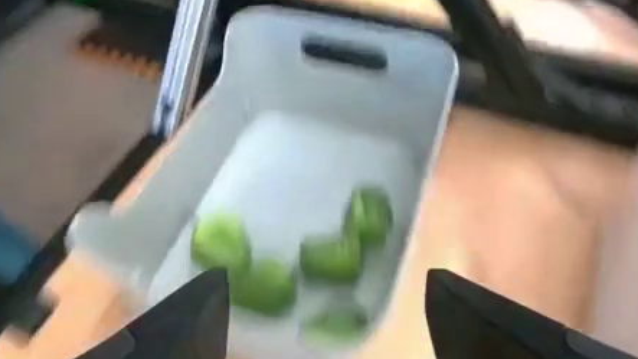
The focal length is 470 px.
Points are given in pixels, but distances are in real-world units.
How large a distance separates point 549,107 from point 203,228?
0.813 ft

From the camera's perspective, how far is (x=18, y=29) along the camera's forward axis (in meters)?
1.99

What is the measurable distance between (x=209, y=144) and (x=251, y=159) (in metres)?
0.04

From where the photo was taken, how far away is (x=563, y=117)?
33.7cm

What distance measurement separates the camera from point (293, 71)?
306 mm

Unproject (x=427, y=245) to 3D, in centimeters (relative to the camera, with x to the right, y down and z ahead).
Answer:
(6.3, 4.0, 28.0)

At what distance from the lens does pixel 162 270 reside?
0.26 m

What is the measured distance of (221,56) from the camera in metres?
0.36

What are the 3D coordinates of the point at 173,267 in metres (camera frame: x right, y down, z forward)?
(-0.083, 0.050, 0.257)

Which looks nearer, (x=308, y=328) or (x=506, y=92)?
(x=308, y=328)

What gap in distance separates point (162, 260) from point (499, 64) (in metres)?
0.25

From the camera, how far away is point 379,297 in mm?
252

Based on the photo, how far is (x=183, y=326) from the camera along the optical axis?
72mm

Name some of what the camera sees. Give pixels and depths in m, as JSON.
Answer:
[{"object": "light grey plastic tray", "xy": [270, 85], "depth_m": 0.312}]

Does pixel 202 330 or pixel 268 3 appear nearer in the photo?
pixel 202 330

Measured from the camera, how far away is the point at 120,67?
1.81 meters

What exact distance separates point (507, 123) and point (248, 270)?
0.22 meters

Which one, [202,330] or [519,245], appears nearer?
[202,330]
